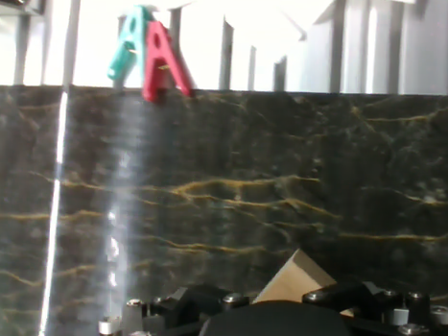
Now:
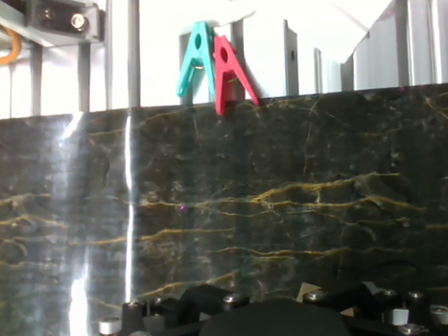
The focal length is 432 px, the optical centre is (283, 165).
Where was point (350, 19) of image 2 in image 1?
[289, 21]
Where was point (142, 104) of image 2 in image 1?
[74, 82]
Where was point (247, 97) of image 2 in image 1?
[178, 86]
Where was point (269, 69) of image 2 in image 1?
[204, 61]
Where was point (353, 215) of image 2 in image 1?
[270, 216]
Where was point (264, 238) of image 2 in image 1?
[180, 230]
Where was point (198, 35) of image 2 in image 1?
[133, 18]
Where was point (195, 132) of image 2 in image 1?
[123, 116]
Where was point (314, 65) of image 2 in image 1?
[249, 62]
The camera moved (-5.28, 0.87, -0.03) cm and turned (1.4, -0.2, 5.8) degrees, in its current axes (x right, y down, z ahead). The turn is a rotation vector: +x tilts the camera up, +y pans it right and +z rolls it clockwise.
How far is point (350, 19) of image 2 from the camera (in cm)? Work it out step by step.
In image 1: (289, 21)
Lens distortion: small
With the camera's turn undone = (289, 21) rotated by (-1.4, 0.2, -5.8) degrees = (277, 33)
Shift in x = 277 − 350 = -73 px
Pixels from centre = 277 − 283 = -6 px
Depth = (focal length × move right − pixels from centre × move ahead) / shift = (432 × (-5.28) − (-6) × (-0.03)) / (-73) = (-2280.96 − 0.18) / (-73) = -2281.14 / (-73) = 31.2 cm
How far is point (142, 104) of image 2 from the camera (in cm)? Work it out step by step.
In image 1: (74, 82)
Lens distortion: small
With the camera's turn undone = (74, 82) rotated by (-1.4, 0.2, -5.8) degrees = (70, 114)
Shift in x = 70 − 142 = -72 px
Pixels from centre = 70 − 283 = -213 px
Depth = (focal length × move right − pixels from centre × move ahead) / shift = (432 × (-5.28) − (-213) × (-0.03)) / (-72) = (-2280.96 − 6.39) / (-72) = -2287.35 / (-72) = 31.8 cm
